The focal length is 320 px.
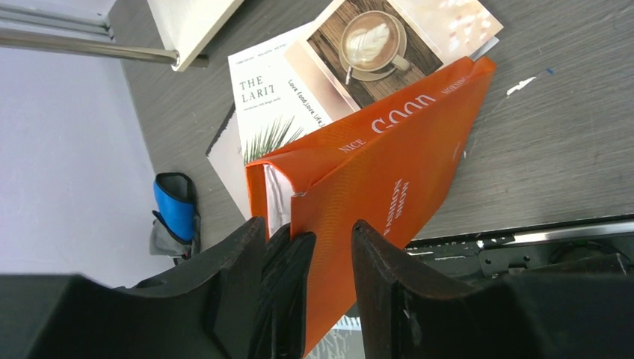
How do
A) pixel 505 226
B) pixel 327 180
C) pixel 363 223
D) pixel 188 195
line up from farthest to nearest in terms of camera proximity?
pixel 188 195, pixel 505 226, pixel 327 180, pixel 363 223

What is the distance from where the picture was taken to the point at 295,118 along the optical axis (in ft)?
1.470

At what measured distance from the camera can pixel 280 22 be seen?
1.676 feet

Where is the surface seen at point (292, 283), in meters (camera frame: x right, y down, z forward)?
(-0.010, 0.050, 0.163)

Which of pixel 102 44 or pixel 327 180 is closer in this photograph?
pixel 327 180

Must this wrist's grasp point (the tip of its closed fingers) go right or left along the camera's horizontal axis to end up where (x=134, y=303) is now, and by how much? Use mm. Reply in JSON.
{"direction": "left", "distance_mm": 21}

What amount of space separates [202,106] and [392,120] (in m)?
0.561

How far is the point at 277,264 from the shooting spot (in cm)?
15.1

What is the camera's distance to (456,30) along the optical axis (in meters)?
0.316

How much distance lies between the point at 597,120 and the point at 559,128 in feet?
0.096

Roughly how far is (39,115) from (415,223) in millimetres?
901

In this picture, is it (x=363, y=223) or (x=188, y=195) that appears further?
(x=188, y=195)

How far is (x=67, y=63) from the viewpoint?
83.5 centimetres

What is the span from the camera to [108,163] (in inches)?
33.66

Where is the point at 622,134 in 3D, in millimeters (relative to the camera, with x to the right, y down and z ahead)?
(288, -46, 298)

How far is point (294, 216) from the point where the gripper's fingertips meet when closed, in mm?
7

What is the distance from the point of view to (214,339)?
69 millimetres

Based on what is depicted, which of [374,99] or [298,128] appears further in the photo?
[298,128]

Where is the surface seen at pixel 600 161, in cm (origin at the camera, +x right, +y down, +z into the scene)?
(27.9, -2.1, 31.1)

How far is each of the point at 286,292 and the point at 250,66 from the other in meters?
0.398

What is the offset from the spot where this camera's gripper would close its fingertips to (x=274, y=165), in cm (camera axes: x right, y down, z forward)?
(-1.5, -2.7, 0.7)

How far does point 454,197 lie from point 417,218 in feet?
0.378

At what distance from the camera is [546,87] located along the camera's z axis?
32.5cm

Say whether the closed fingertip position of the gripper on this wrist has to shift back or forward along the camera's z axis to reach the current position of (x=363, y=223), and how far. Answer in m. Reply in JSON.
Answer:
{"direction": "back", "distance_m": 0.018}

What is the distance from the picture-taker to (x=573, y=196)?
1.078 feet

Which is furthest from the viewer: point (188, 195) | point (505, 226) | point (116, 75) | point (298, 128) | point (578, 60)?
point (116, 75)

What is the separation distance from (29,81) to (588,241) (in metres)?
1.096
